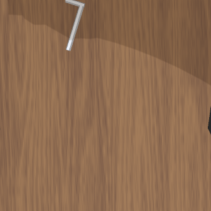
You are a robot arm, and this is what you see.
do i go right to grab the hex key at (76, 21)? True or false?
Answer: False.
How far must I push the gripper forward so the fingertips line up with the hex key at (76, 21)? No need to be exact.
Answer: Approximately 7 inches.
